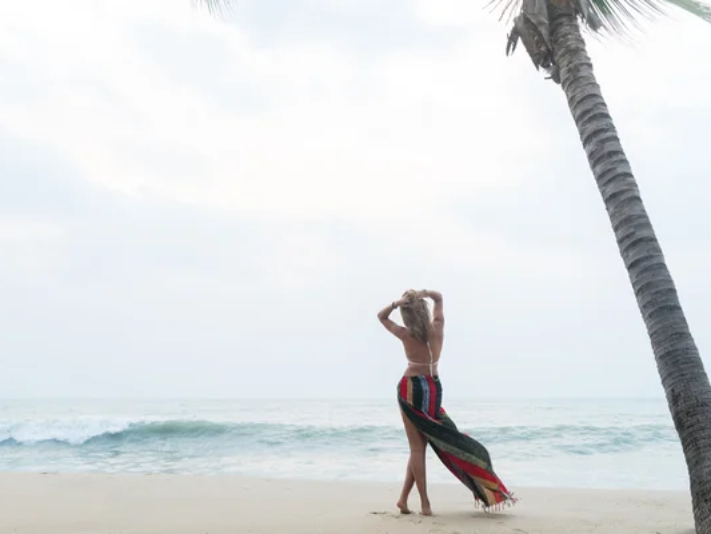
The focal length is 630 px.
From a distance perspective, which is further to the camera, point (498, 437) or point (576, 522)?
point (498, 437)

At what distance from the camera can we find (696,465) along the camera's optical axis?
417cm

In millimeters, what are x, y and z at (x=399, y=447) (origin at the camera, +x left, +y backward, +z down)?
(-1096, -15700, 4515)

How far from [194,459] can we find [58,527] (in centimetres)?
913

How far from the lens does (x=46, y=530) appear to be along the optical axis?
500 centimetres

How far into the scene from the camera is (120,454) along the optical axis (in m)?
15.7

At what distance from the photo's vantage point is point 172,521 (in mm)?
5488

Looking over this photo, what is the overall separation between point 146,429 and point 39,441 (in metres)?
3.09

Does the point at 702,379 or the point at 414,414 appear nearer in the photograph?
the point at 702,379

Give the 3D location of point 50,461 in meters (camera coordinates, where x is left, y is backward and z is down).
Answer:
(7.02, -14.27, 4.46)

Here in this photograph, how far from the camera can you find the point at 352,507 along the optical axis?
639 centimetres

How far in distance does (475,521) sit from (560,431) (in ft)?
48.4

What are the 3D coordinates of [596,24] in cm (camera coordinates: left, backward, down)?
(-238, -625, -239)

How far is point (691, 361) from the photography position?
4.32 meters

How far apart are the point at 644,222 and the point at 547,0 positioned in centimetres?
243

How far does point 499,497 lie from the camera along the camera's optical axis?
5360 mm

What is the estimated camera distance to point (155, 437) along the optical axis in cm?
1910

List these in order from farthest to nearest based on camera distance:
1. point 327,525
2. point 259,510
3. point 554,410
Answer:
point 554,410 > point 259,510 > point 327,525

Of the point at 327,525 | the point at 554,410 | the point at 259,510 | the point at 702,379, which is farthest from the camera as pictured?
the point at 554,410

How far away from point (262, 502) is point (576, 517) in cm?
317

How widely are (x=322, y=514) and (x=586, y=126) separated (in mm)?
4208

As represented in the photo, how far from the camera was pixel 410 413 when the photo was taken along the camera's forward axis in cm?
537

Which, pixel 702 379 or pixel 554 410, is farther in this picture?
pixel 554 410
